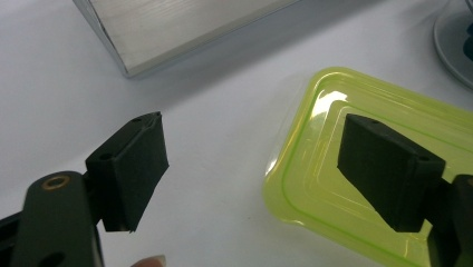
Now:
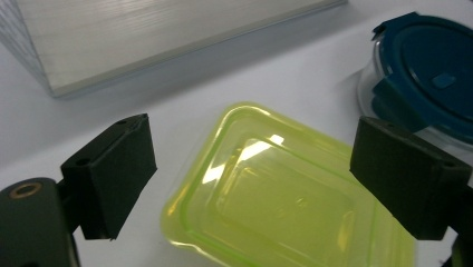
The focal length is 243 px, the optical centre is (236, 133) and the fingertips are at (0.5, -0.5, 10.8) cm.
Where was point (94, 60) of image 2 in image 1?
[162, 37]
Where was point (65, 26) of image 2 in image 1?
[129, 5]
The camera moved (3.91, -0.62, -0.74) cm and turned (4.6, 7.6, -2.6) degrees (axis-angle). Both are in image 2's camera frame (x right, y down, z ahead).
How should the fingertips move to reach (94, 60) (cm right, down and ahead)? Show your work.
Same point in image 1: (162, 37)
Lens distortion: small
Corrected for the turn = (162, 37) rotated by (-4.6, -7.6, 2.6) degrees = (132, 51)
Disparity in x = 132 - 94 = 38 px
Pixels from centre = 132 - 236 = -104 px
Depth = (focal length * move right - pixels from centre * move ahead) / disparity = (243 * 3.91 - (-104) * (-0.74)) / 38 = (950.13 - 76.96) / 38 = 873.17 / 38 = 23.0 cm
Right of the camera ~ -13.6 cm
Down from the camera ~ -7.0 cm
From the fingertips = (right, down, depth) - fingertips = (-13.6, -7.0, 23.0) - (0.5, -0.5, 10.8) = (-14.1, -6.5, 12.2) cm
Is that point where the fingertips would close? no
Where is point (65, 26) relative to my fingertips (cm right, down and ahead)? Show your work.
Same point in image 1: (129, 5)
Lens distortion: small
Corrected for the turn = (129, 5) rotated by (-4.6, -7.6, 2.6) degrees = (99, 16)
Disparity in x = 99 - 65 = 34 px
Pixels from centre = 99 - 236 = -137 px
Depth = (focal length * move right - pixels from centre * move ahead) / disparity = (243 * 3.91 - (-137) * (-0.74)) / 34 = (950.13 - 101.38) / 34 = 848.75 / 34 = 25.0 cm
Right of the camera ~ -17.8 cm
Down from the camera ~ -11.2 cm
From the fingertips = (right, down, depth) - fingertips = (-17.8, -11.2, 25.0) - (0.5, -0.5, 10.8) = (-18.3, -10.7, 14.2) cm
Is that point where the fingertips would close? no
